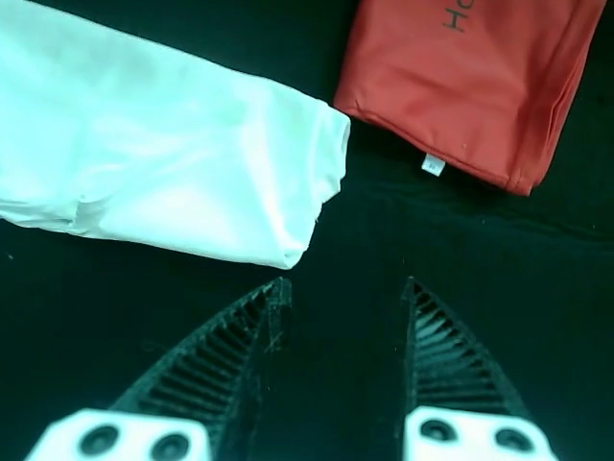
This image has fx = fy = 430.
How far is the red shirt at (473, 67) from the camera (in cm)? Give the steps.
Actual size ≈ 16.5 cm
Edges: (351, 27), (572, 101)
Apparent size = √((572 − 351)² + (101 − 27)²) = 233 px
Distance = focal length × actual size ÷ apparent size = 430 × 16.5 ÷ 233 = 30.5 cm
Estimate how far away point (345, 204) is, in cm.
31.1
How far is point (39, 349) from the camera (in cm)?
27.9
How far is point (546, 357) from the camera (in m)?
0.326
